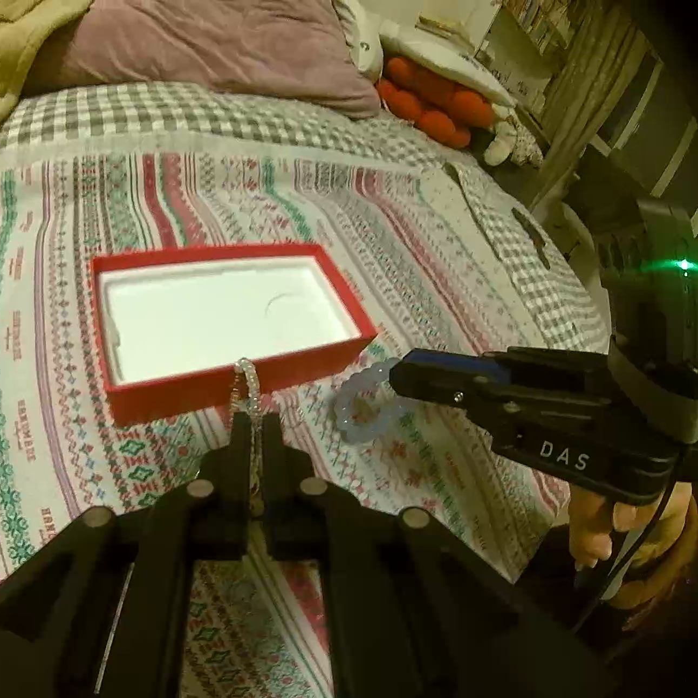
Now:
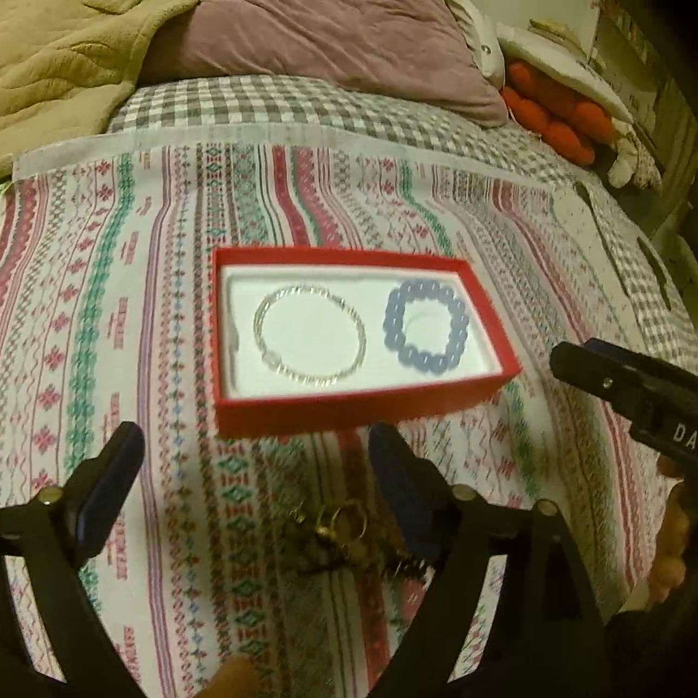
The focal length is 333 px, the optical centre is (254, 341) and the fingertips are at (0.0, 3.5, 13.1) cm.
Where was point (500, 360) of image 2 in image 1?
[358, 326]
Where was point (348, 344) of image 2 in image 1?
[219, 329]
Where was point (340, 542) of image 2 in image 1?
[246, 500]
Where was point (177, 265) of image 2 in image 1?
[60, 276]
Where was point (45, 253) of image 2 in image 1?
out of view
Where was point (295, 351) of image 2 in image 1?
[171, 341]
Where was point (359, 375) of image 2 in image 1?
[230, 353]
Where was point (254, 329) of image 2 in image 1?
[133, 325]
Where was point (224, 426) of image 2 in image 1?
[117, 413]
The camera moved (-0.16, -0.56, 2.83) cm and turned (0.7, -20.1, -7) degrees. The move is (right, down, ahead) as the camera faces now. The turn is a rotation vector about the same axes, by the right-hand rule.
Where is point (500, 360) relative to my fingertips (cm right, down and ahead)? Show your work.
Match in image 1: (358, 326)
Lens distortion: too large to triangulate
Estimated depth ≈ 16.9 cm
Right of the camera ≈ 15.7 cm
Down from the camera ≈ 1.2 cm
From the fingertips = (right, down, depth) - fingertips = (15.7, 1.2, 16.9) - (0.0, 3.5, 13.1) = (15.7, -2.3, 3.8) cm
Is that point where the fingertips would close? no
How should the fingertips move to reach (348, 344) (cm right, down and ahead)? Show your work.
Match in image 1: (219, 329)
Lens distortion: too large to triangulate
Estimated depth ≈ 18.0 cm
Right of the camera = (x - centre x) * depth / focal length = (348 - 254) * 18.0 / 333 = 5.1 cm
Down from the camera = (y - centre y) * depth / focal length = (344 - 341) * 18.0 / 333 = 0.2 cm
From the fingertips = (right, down, depth) - fingertips = (5.1, 0.2, 18.0) - (0.0, 3.5, 13.1) = (5.1, -3.3, 4.9) cm
Is that point where the fingertips would close? no
